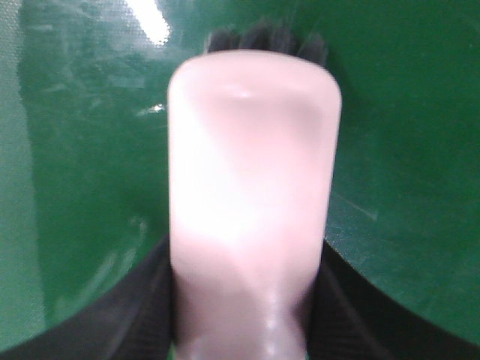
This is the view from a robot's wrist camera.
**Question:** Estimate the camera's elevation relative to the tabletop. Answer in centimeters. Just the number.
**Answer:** 13.4

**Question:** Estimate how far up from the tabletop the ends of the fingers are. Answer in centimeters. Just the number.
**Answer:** 3.4

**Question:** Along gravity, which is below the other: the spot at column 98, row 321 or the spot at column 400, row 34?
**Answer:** spot at column 400, row 34

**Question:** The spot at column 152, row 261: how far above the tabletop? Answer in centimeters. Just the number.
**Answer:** 5.4

